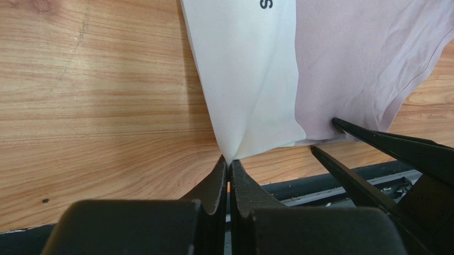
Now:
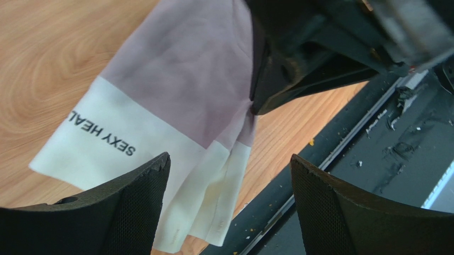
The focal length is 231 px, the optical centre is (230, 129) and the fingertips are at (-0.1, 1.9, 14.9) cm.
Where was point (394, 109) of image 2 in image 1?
[394, 191]
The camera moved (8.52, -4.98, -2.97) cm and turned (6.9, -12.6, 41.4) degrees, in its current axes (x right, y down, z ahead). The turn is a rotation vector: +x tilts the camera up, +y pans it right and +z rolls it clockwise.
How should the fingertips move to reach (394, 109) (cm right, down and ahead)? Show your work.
Match in image 1: (394, 191)
Lens distortion: small
Without the rotation = (394, 191) rotated by (-6.9, 12.6, -41.4) degrees = (496, 60)
Parallax in x = 496 - 394 = 102 px
Pixels from centre = 496 - 230 = 266 px
Depth = (focal length * move right - pixels from centre * move ahead) / parallax = (231 * 8.52 - 266 * (-2.97)) / 102 = (1968.12 - (-790.02)) / 102 = 2758.14 / 102 = 27.0 cm
Right of the camera ~ 19.5 cm
Down from the camera ~ -2.4 cm
Offset = (right, down, depth) - fingertips = (19.5, -2.4, 27.0) - (-0.1, 1.9, 14.9) = (19.6, -4.3, 12.1) cm
Would the fingertips close on that exact spot? no
